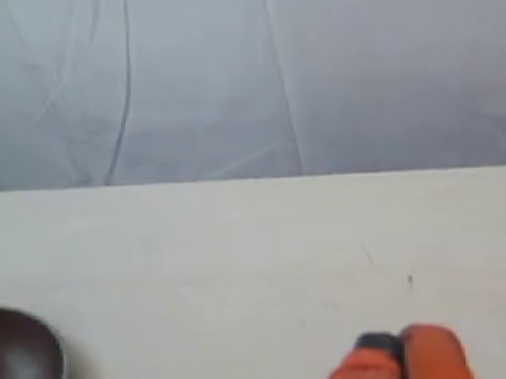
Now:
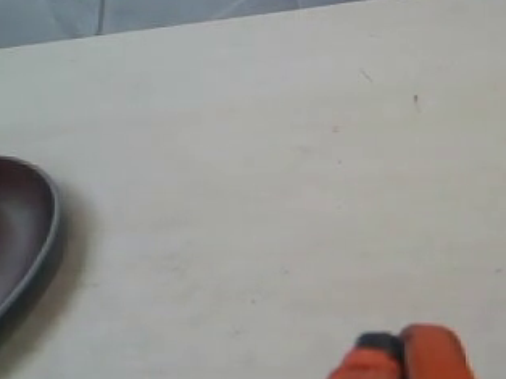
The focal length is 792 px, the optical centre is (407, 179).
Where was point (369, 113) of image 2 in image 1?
[366, 291]
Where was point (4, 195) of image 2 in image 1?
[13, 349]
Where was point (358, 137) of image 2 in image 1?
[355, 315]
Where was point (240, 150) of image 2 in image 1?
[243, 318]
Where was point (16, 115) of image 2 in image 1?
[29, 263]
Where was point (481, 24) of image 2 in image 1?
[473, 210]
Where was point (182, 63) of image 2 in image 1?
[192, 223]
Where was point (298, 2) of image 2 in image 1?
[303, 164]
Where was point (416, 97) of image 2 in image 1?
[411, 278]
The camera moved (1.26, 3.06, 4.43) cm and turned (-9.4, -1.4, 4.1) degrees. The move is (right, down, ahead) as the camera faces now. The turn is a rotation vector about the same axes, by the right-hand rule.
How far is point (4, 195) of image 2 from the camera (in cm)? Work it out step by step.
Same point in image 1: (13, 349)
Lens distortion: small
Without the rotation = (13, 349) rotated by (9.4, 1.4, -4.1) degrees = (54, 241)
Shift in x = 54 - 4 = 50 px
Pixels from centre = 54 - 407 = -353 px
Depth = (focal length × move right - pixels from centre × move ahead) / shift = (792 × 1.26 - (-353) × 4.43) / 50 = (997.92 - (-1563.79)) / 50 = 2561.71 / 50 = 51.2 cm
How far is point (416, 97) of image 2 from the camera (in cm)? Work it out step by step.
Same point in image 1: (411, 278)
Lens distortion: small
Without the rotation = (411, 278) rotated by (9.4, 1.4, -4.1) degrees = (433, 146)
Shift in y = 146 - 97 = 49 px
Pixels from centre = 146 - 179 = -33 px
Depth = (focal length × move down - pixels from centre × move ahead) / shift = (792 × 3.06 - (-33) × 4.43) / 49 = (2423.52 - (-146.19)) / 49 = 2569.71 / 49 = 52.4 cm
